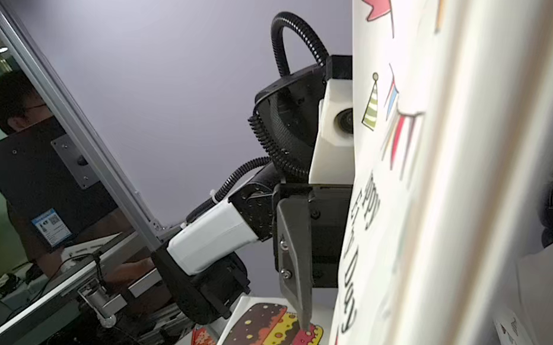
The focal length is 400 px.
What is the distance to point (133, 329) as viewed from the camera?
56.35 inches

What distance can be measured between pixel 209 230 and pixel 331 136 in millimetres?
236

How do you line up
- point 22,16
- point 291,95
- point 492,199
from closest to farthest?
point 492,199 → point 291,95 → point 22,16

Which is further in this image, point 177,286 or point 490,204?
point 177,286

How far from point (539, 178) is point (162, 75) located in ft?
2.651

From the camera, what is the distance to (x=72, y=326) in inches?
58.84

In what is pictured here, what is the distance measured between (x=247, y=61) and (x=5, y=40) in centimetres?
41.3

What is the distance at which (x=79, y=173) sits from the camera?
3.155ft

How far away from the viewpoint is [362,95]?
155 millimetres

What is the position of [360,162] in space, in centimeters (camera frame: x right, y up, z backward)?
(3.3, 0.3, -15.1)

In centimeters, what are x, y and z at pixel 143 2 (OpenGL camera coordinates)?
(-22.2, 27.1, -76.7)

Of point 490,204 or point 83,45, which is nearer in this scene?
point 490,204

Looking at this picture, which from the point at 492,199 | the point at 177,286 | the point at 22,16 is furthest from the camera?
the point at 22,16

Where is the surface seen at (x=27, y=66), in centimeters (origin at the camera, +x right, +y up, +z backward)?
(-43.1, 17.0, -80.0)

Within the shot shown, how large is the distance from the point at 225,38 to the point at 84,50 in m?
0.256

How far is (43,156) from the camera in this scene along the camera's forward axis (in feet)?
3.035

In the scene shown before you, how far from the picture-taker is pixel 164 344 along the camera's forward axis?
4.607 feet

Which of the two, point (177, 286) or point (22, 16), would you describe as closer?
point (177, 286)

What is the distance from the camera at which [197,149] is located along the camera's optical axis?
835 millimetres

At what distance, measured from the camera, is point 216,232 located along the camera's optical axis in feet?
1.344

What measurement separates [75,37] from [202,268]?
53.3 centimetres

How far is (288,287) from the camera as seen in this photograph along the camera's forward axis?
0.227m
